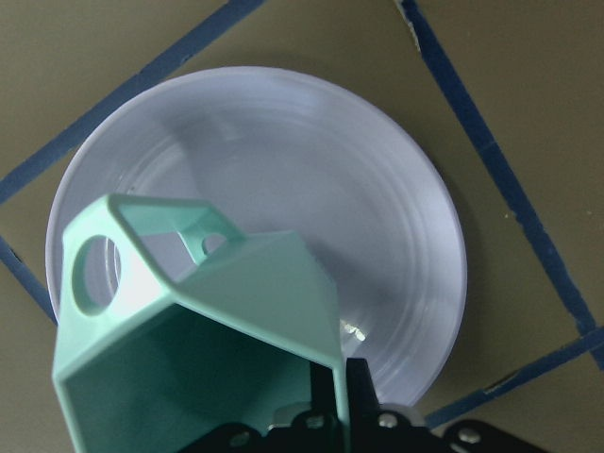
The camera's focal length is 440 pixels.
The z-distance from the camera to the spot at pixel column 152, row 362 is 16.3 cm.
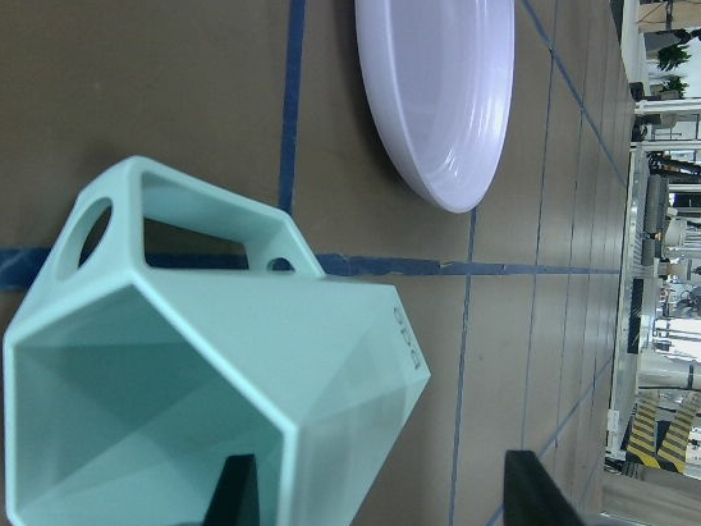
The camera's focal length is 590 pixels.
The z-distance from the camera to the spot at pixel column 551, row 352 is 79.6 cm.
